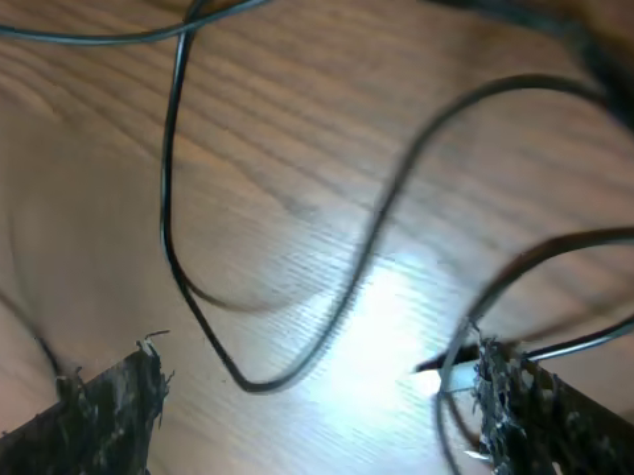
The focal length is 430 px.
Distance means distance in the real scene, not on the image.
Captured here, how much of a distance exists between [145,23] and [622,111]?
22.2cm

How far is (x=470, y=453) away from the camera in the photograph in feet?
0.732

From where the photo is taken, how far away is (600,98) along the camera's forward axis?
15.8 centimetres

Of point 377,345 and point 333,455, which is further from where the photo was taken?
point 333,455

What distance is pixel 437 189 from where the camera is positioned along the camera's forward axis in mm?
190

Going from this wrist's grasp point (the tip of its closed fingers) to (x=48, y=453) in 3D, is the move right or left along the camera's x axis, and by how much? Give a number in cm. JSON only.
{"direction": "left", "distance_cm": 3.5}

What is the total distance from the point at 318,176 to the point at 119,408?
0.499 feet

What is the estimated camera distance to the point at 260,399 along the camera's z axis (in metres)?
0.270

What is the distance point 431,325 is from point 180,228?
0.152m

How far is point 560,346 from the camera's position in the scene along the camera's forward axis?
0.622 feet

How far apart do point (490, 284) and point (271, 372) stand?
13.9 centimetres

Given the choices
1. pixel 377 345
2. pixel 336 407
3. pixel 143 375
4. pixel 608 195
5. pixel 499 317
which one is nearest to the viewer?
pixel 143 375

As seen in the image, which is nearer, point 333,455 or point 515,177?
point 515,177

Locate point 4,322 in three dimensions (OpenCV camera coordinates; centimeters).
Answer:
(-27.2, 7.4, 36.3)

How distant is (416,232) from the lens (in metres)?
0.200

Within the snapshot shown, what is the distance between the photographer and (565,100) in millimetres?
162

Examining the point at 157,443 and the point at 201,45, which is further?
the point at 157,443

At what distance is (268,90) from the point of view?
20.6 centimetres

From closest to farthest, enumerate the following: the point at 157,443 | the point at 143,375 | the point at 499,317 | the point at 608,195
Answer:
the point at 143,375
the point at 608,195
the point at 499,317
the point at 157,443

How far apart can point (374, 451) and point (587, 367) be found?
123mm

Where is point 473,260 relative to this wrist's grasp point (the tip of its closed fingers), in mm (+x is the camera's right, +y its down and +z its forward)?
(72, -24, 98)

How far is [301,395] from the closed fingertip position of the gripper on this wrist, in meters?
0.172

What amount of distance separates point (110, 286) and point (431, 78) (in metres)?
0.246

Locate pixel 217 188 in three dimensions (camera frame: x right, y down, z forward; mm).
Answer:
(-55, -27, 235)

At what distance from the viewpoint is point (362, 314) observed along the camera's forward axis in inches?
8.79

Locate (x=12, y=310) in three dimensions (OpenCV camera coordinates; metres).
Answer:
(-0.257, 0.062, 0.353)

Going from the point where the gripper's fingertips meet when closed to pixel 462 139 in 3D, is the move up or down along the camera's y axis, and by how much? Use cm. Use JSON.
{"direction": "up", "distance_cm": 7.5}
